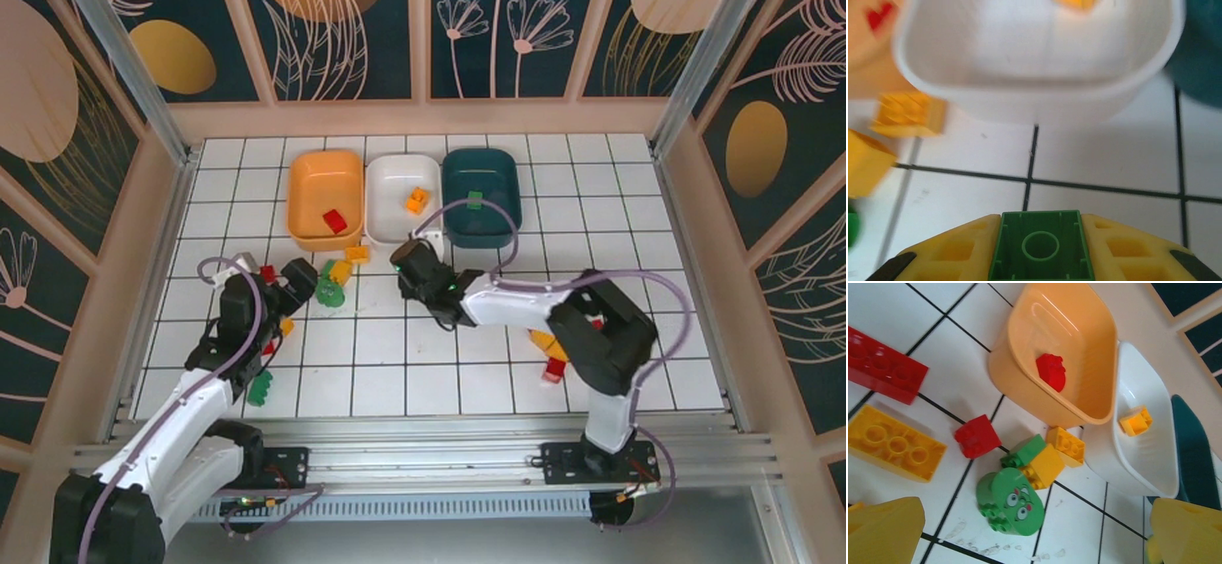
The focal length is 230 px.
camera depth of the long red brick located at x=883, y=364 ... 175 millimetres
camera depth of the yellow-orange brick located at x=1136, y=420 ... 380 millimetres
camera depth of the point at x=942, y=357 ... 234 millimetres
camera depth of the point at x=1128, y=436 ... 416 millimetres
